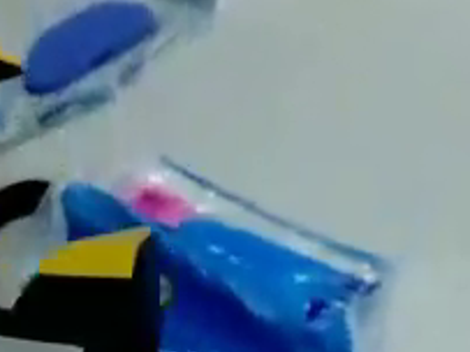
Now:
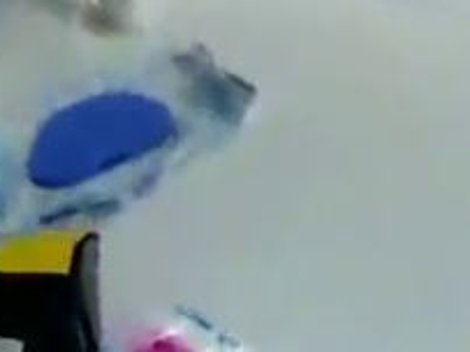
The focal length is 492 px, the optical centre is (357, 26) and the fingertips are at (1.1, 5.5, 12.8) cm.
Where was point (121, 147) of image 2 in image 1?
[106, 46]
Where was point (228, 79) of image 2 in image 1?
out of view
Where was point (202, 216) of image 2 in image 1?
[184, 90]
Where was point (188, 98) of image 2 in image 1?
out of view
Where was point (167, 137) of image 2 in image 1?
[148, 33]
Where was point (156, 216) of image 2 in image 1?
[142, 97]
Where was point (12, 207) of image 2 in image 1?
[10, 116]
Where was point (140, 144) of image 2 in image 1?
[123, 42]
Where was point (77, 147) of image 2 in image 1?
[66, 54]
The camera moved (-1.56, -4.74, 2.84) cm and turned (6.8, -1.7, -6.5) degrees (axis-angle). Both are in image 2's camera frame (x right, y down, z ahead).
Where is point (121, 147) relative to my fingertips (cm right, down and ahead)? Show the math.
Match in image 1: (106, 46)
Lens distortion: too large to triangulate
Depth by eye: about 28.7 cm
Right of the camera: about -15.4 cm
Down from the camera: about 7.8 cm
From the fingertips = (right, down, depth) - fingertips = (-15.4, 7.8, 28.7) - (1.1, 5.5, 12.8) = (-16.5, 2.3, 15.9) cm
Is that point where the fingertips would close? no
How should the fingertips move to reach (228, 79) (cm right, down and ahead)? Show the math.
Match in image 1: out of view, so can't triangulate
Depth by eye: about 33.3 cm
Right of the camera: about -9.1 cm
Down from the camera: about 3.7 cm
From the fingertips = (right, down, depth) - fingertips = (-9.1, 3.7, 33.3) - (1.1, 5.5, 12.8) = (-10.2, -1.8, 20.5) cm
Is that point where the fingertips would close? no
